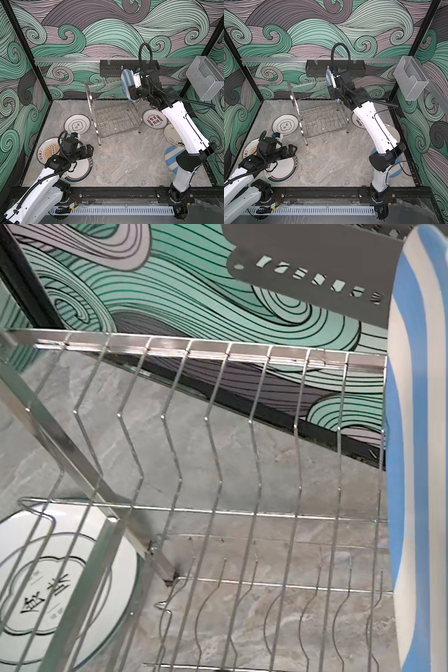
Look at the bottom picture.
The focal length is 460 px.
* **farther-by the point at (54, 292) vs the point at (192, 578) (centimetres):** 25
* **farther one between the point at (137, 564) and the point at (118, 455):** point at (118, 455)
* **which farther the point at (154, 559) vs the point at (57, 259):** point at (57, 259)
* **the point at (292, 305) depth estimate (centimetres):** 54
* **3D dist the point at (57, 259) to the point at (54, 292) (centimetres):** 8
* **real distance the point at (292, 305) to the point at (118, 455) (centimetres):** 30
